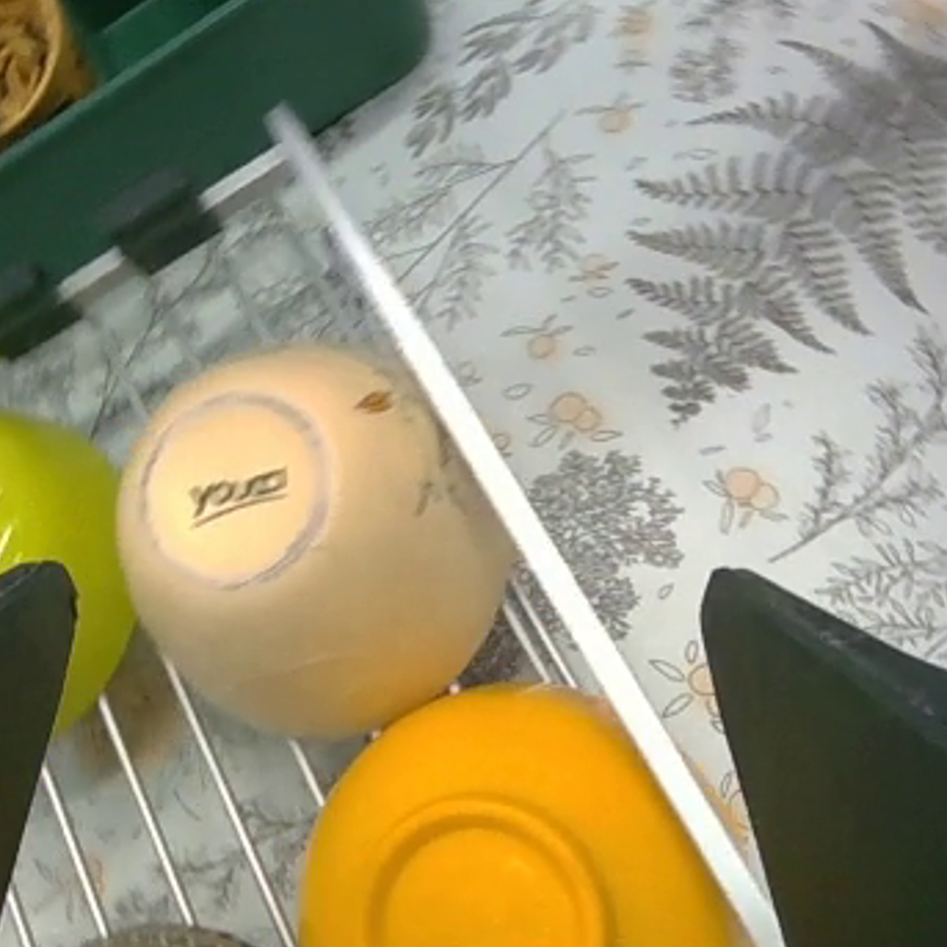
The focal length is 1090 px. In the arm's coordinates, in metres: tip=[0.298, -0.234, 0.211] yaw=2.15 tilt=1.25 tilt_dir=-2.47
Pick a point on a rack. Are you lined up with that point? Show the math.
Rack: at (216, 799)
Spot straight below the gripper: (515, 705)
Gap right in the picture ≈ -0.110 m
Gap up in the picture ≈ -0.015 m
Picture right, in the arm's axes = (cos(yaw), sin(yaw)) = (cos(2.15), sin(2.15)) = (-0.547, 0.837)
Picture up, in the arm's axes = (-sin(yaw), cos(yaw)) = (-0.837, -0.547)
Move = gap right * picture right + gap up * picture up = -0.110 * (-0.547, 0.837) + (-0.015) * (-0.837, -0.547) = (0.073, -0.084) m
Target = tip + move = (0.298, -0.234) + (0.073, -0.084) = (0.371, -0.318) m
Distance to move = sqrt(0.073^2 + (-0.084)^2) = 0.111 m
Lined up (within 0.02 m)? 0.111 >= 0.02, so no
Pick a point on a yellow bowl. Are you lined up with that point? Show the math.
Yellow bowl: at (523, 942)
Spot straight below the gripper: (515, 705)
Gap right in the picture ≈ 0.002 m
Gap up in the picture ≈ -0.049 m
Picture right, in the arm's axes = (cos(yaw), sin(yaw)) = (cos(2.15), sin(2.15)) = (-0.547, 0.837)
Picture up, in the arm's axes = (-sin(yaw), cos(yaw)) = (-0.837, -0.547)
Move = gap right * picture right + gap up * picture up = 0.002 * (-0.547, 0.837) + (-0.049) * (-0.837, -0.547) = (0.040, 0.028) m
Target = tip + move = (0.298, -0.234) + (0.040, 0.028) = (0.338, -0.206) m
Distance to move = sqrt(0.040^2 + 0.028^2) = 0.049 m
Lined up (within 0.02 m)? 0.049 >= 0.02, so no
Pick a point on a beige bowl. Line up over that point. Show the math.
Beige bowl: at (316, 548)
Spot straight below the gripper: (515, 705)
Gap right in the picture ≈ -0.040 m
Gap up in the picture ≈ 0.032 m
Picture right, in the arm's axes = (cos(yaw), sin(yaw)) = (cos(2.15), sin(2.15)) = (-0.547, 0.837)
Picture up, in the arm's axes = (-sin(yaw), cos(yaw)) = (-0.837, -0.547)
Move = gap right * picture right + gap up * picture up = -0.040 * (-0.547, 0.837) + 0.032 * (-0.837, -0.547) = (-0.005, -0.051) m
Target = tip + move = (0.298, -0.234) + (-0.005, -0.051) = (0.293, -0.285) m
Distance to move = sqrt((-0.005)^2 + (-0.051)^2) = 0.051 m
Lined up to begin with (within 0.02 m)? 0.051 >= 0.02, so no
